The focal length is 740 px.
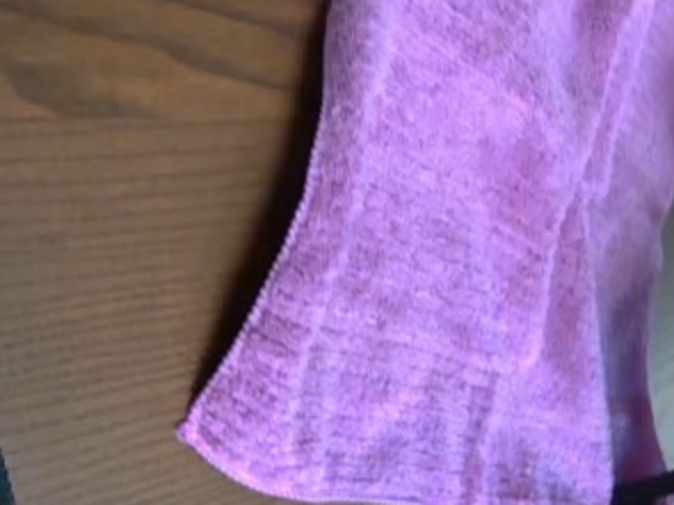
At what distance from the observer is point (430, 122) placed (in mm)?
270

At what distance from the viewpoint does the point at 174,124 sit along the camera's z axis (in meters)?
0.213

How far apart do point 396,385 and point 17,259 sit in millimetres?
148

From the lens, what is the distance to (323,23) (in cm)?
24.2

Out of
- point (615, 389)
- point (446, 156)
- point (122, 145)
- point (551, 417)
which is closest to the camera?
point (122, 145)

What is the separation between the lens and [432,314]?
0.290 m

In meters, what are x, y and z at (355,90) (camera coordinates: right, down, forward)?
(0.006, -0.053, 0.241)

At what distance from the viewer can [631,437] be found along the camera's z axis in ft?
1.362

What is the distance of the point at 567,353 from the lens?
0.363m

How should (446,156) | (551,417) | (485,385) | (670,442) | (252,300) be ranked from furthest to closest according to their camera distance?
(670,442) → (551,417) → (485,385) → (446,156) → (252,300)

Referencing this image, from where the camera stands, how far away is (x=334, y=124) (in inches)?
9.47

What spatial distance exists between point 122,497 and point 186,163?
0.329 ft

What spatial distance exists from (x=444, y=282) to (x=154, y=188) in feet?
0.414

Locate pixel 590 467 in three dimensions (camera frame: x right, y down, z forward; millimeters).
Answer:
(128, 108, 380)

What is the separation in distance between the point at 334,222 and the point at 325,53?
0.056m

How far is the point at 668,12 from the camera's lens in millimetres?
376

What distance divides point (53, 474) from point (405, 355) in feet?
0.429

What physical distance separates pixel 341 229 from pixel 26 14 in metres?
0.116

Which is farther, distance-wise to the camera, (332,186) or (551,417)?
(551,417)

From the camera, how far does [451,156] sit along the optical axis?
281 mm

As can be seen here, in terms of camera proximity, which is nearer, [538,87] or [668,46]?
[538,87]

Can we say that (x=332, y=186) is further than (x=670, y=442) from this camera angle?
No

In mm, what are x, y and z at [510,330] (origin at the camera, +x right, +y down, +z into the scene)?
(76, 33, 325)
